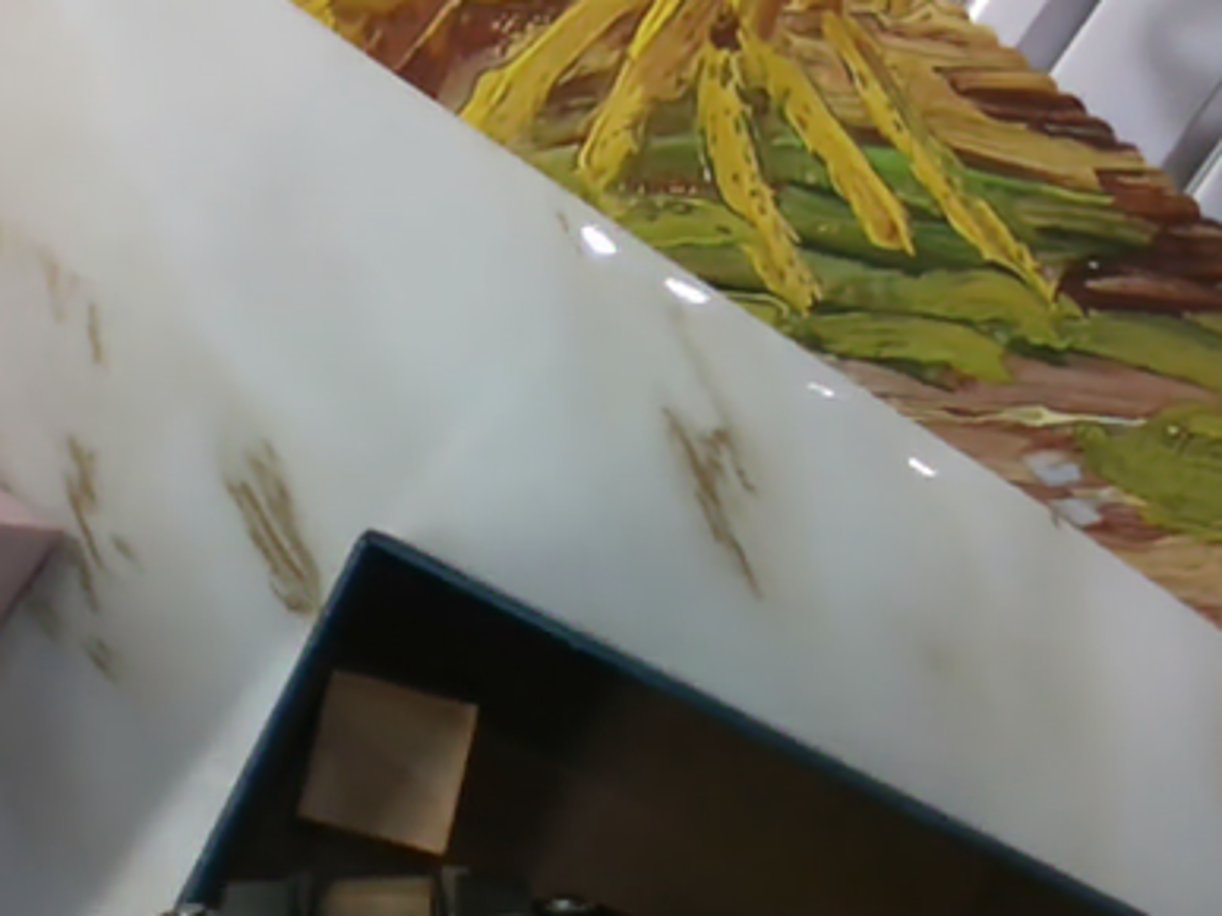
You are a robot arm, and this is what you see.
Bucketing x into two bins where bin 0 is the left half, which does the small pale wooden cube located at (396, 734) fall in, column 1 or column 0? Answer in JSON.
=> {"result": "column 0"}
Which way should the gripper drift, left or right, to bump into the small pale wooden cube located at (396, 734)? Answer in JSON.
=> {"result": "left"}
